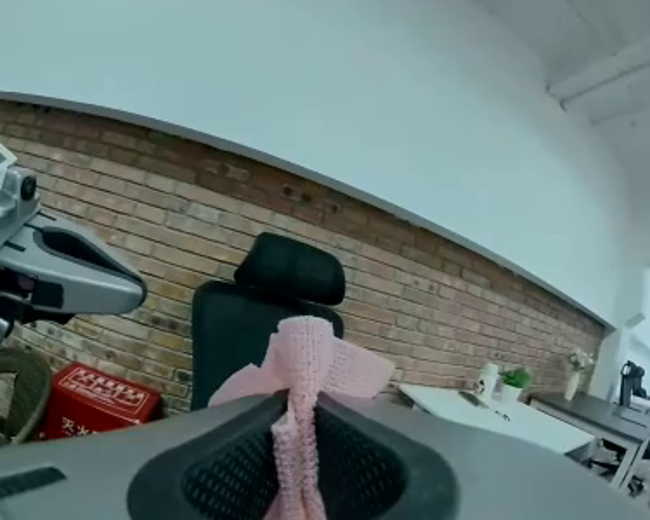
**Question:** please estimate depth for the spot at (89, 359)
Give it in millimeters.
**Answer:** 723 millimeters

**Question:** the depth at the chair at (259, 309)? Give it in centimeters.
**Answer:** 83.6 centimeters

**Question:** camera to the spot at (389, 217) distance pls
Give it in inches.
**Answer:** 45.2 inches

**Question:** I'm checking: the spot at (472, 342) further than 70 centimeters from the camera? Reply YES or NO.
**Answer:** YES

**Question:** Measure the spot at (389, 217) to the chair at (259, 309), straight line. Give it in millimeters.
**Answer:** 691 millimeters

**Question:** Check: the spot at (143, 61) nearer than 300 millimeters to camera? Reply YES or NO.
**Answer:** NO

